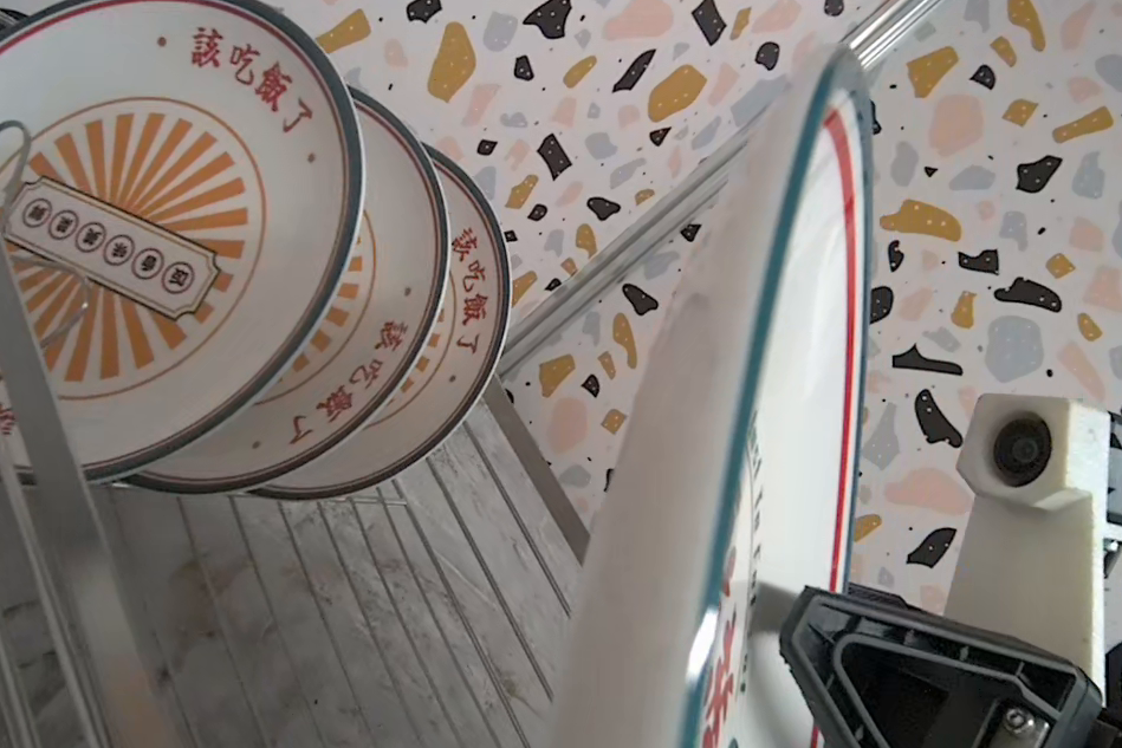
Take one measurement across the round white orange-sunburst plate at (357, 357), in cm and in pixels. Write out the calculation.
Physical size ~ 15.0 cm
Edges: (231, 489), (426, 151)
Apparent size = sqrt((426 - 231)**2 + (489 - 151)**2) = 390 px
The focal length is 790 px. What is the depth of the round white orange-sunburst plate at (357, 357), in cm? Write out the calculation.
Distance = focal length * physical size / apparent size = 790 * 15.0 / 390 = 30.4 cm
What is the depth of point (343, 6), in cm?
57.9
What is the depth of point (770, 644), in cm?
21.0
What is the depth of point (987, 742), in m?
0.204
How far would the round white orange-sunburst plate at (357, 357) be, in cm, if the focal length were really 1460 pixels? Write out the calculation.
Distance = focal length * physical size / apparent size = 1460 * 15.0 / 390 = 56.2 cm
